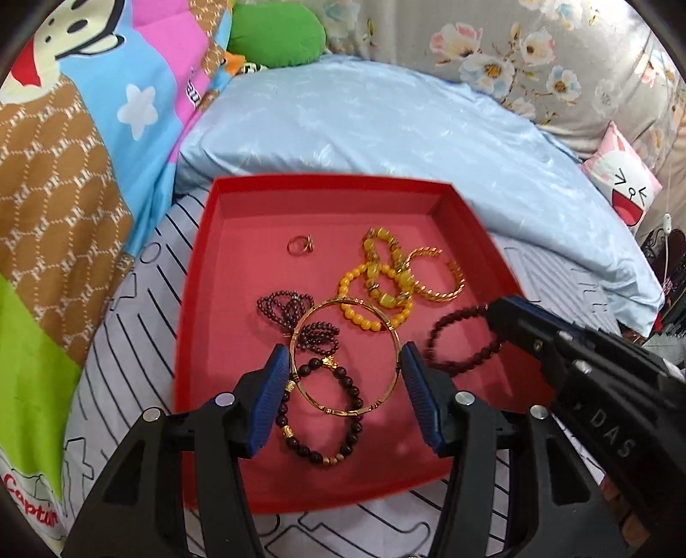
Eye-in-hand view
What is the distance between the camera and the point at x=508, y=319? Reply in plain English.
The point at x=508, y=319 sits about 0.115 m away.
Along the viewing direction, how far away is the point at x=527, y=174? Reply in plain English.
Roughly 0.383 m from the viewpoint.
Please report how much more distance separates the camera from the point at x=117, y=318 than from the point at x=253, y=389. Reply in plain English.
Roughly 0.075 m farther from the camera.
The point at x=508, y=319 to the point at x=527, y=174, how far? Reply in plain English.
~0.437 m
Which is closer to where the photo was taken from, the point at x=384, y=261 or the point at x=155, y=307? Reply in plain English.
It looks like the point at x=155, y=307 is nearer.
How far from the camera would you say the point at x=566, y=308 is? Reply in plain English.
Roughly 0.242 m from the viewpoint.
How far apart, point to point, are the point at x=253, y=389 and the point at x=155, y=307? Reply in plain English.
It's about 0.150 m.
